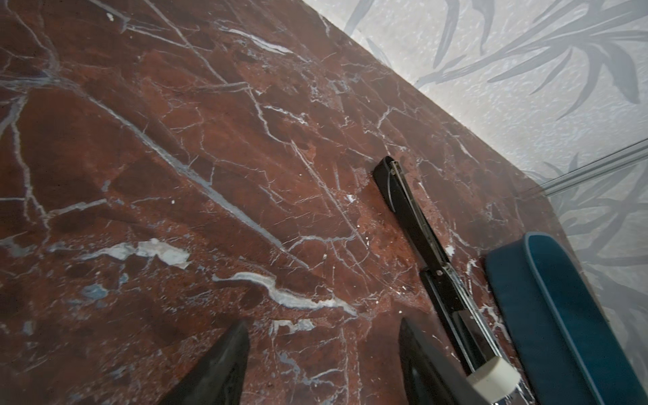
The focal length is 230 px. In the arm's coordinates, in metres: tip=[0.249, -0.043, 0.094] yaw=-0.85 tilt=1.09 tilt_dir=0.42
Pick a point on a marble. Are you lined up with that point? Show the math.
Marble: pixel (323, 323)
Where the gripper would land if lowered straight down: (258, 340)
Gap right in the picture ≈ 0.053 m
Gap up in the picture ≈ 0.012 m
Picture right, in the arm's axes = (cos(yaw), sin(yaw)) = (cos(-0.85), sin(-0.85)) = (0.660, -0.751)
Picture up, in the arm's axes = (-sin(yaw), cos(yaw)) = (0.751, 0.660)
Move = gap right · picture right + gap up · picture up = 0.053 · (0.660, -0.751) + 0.012 · (0.751, 0.660) = (0.044, -0.032) m
Goal = tip + move = (0.249, -0.043) + (0.044, -0.032) = (0.293, -0.075) m
Length of the move = √(0.044² + (-0.032)²) = 0.054 m
Lined up (within 0.02 m)? 0.054 ≥ 0.02, so no
